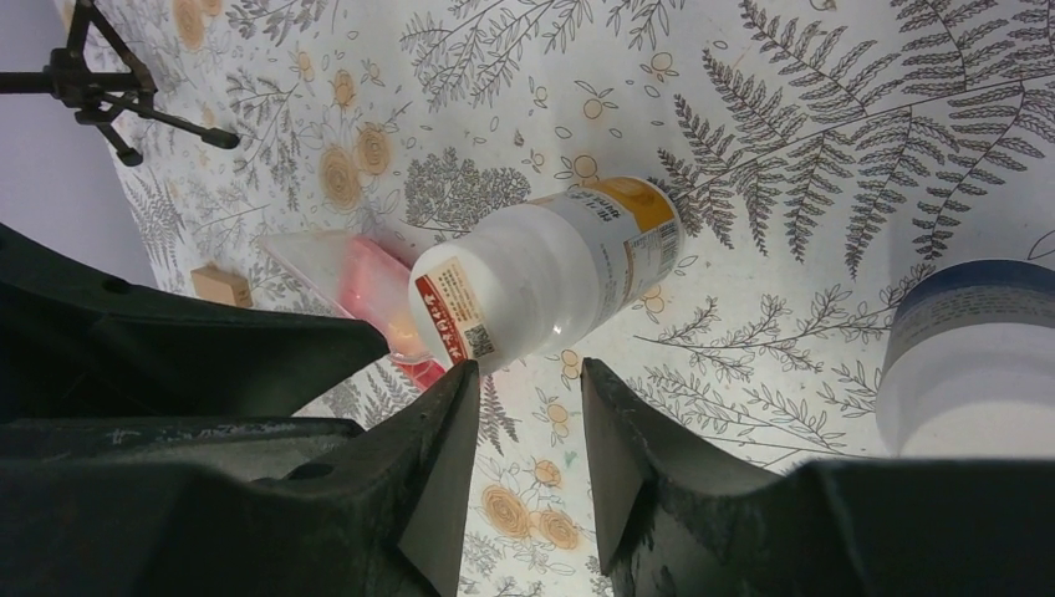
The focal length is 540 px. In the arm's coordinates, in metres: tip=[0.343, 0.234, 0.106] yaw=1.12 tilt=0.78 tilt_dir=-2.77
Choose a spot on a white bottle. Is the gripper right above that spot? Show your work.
White bottle: pixel (525, 282)
Where the gripper would land: (563, 348)
Gap right in the image ≈ -0.003 m
Gap up in the image ≈ 0.024 m
Image right, in the arm's axes = (cos(yaw), sin(yaw)) = (cos(1.12), sin(1.12)) = (0.436, 0.900)
Image up, in the arm's axes = (-sin(yaw), cos(yaw)) = (-0.900, 0.436)
Move = gap right * image right + gap up * image up = -0.003 * (0.436, 0.900) + 0.024 * (-0.900, 0.436) = (-0.023, 0.008) m
Goal = tip + move = (0.343, 0.234) + (-0.023, 0.008) = (0.320, 0.242) m
Length of the move = sqrt((-0.023)^2 + 0.008^2) = 0.024 m
Lined up (within 0.02 m)? 0.024 >= 0.02, so no
